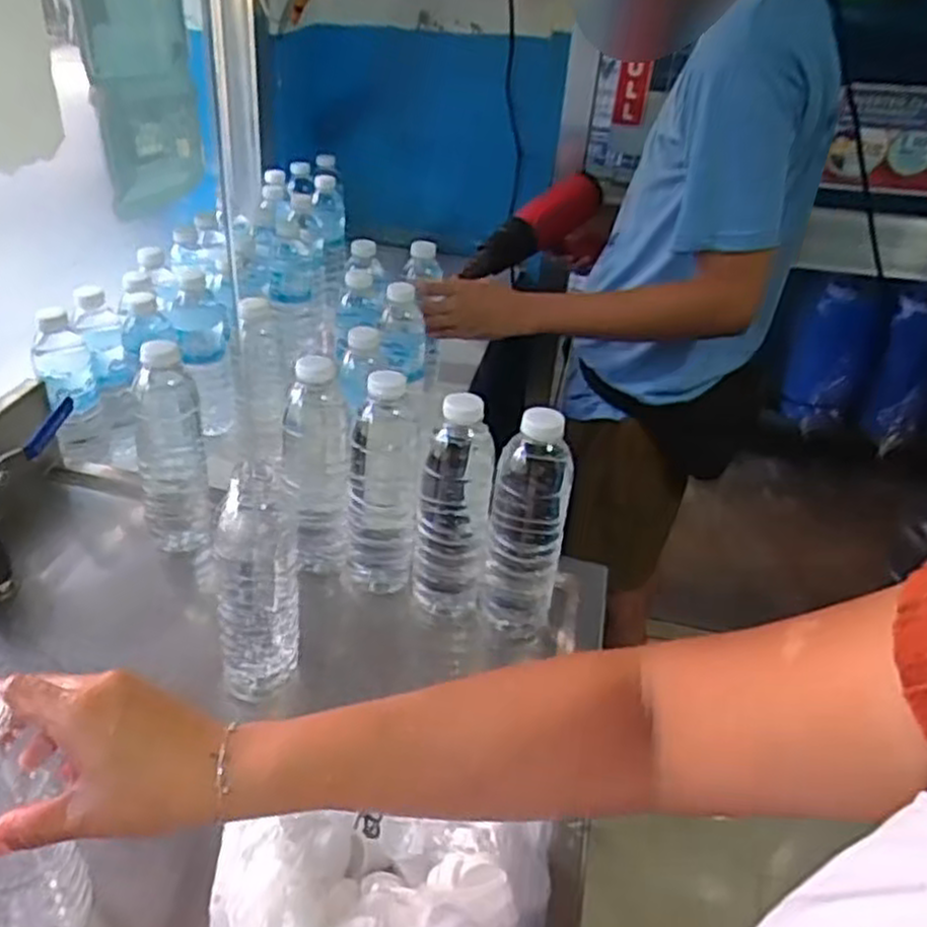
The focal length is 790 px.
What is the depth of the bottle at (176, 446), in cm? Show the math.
Edges: (161, 339), (180, 554)
Real size ≈ 19.8 cm
Size in pixels = √((180 − 161)² + (554 − 339)²) = 216 px
Distance from the camera = focal length × real size / size in pixels = 790 × 19.8 / 216 = 72.4 cm
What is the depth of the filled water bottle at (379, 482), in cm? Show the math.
Edges: (389, 369), (379, 595)
Real size ≈ 19.8 cm
Size in pixels = √((389 − 379)² + (595 − 369)²) = 226 px
Distance from the camera = focal length × real size / size in pixels = 790 × 19.8 / 226 = 69.2 cm
